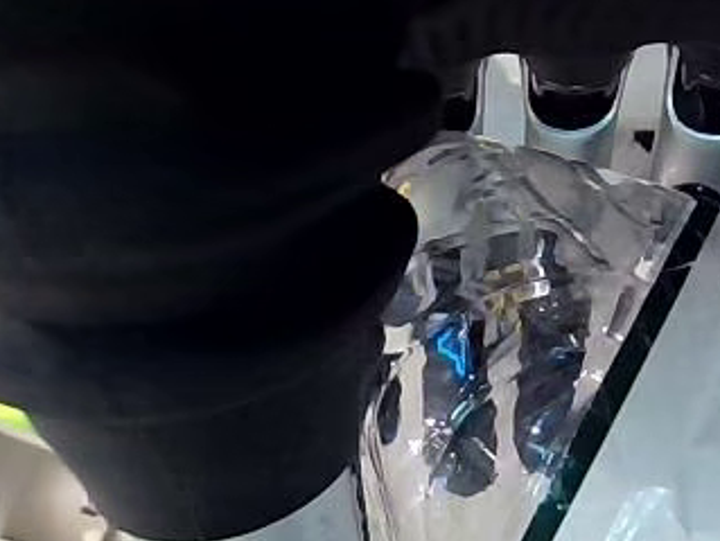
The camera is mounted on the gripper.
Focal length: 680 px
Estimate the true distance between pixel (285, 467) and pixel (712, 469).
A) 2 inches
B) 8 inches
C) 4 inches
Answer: A
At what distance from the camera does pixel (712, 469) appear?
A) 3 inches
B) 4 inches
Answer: A
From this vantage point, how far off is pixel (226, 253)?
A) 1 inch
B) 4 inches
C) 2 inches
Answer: C
